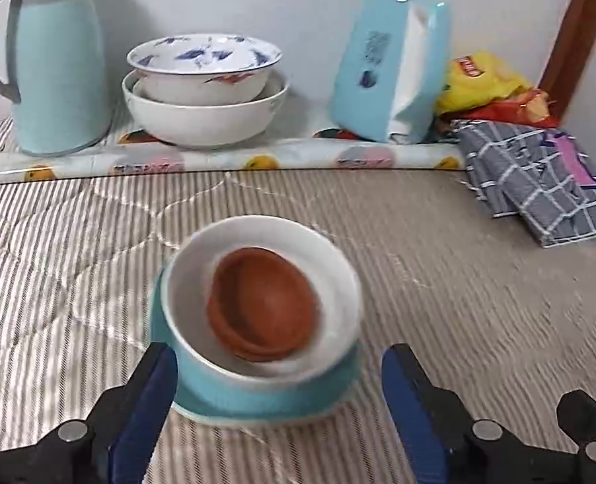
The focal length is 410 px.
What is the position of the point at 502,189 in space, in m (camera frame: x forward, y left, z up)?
(0.454, -0.253, 0.065)

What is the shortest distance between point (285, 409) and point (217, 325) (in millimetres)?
69

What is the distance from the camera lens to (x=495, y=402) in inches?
11.50

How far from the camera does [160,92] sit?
39.5cm

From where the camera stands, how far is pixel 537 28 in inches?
23.90

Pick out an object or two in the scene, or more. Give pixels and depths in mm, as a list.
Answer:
- brown bowl (263, 310): 264 mm
- teal plate (266, 399): 239 mm
- jug (54, 53): 340 mm
- white bowl (339, 290): 268 mm

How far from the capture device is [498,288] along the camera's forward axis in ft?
1.262

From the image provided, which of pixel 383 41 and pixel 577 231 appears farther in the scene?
pixel 577 231

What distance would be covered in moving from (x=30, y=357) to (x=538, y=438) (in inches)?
16.44

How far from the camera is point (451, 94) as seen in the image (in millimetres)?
552

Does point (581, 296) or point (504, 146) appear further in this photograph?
point (504, 146)

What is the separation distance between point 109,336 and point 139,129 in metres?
0.295

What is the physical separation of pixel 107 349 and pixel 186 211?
163mm

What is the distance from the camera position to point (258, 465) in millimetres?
235

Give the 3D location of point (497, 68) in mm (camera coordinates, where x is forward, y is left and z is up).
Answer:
(554, -322, 278)

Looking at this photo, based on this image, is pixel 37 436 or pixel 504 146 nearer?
pixel 37 436

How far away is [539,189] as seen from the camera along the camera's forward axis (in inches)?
16.63

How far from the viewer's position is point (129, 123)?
48.1 cm
